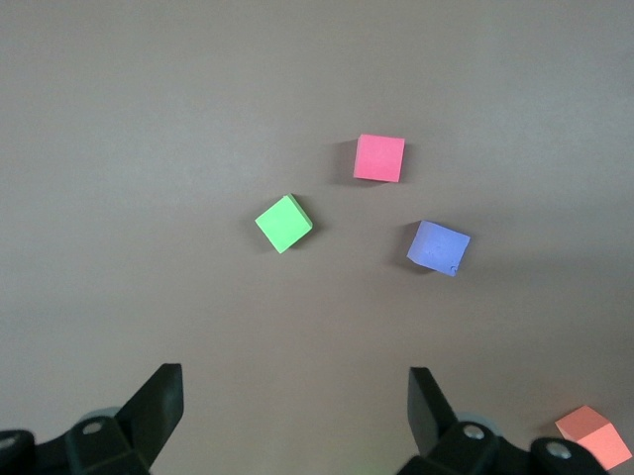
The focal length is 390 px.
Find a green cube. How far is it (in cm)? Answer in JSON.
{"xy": [284, 222], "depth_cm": 54.6}
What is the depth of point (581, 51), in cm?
55.7
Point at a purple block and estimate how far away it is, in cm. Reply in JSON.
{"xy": [437, 249], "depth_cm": 54.5}
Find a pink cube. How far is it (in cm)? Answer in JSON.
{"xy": [379, 153], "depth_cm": 52.9}
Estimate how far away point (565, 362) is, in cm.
63.0
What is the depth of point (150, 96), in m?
0.581
